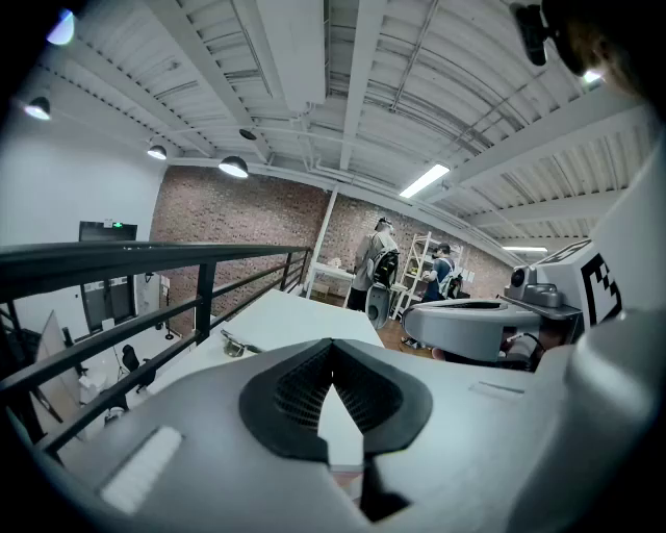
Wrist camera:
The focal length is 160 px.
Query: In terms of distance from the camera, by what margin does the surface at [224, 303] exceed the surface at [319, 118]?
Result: It's 1.62 meters deeper.
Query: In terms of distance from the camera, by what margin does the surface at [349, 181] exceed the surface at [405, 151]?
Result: It's 0.96 meters deeper.
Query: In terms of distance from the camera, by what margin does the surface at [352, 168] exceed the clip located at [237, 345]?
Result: It's 2.85 meters deeper.
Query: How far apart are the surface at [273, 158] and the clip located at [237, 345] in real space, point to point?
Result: It's about 4.11 meters.
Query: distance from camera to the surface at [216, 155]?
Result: Somewhere near 3.26 meters.
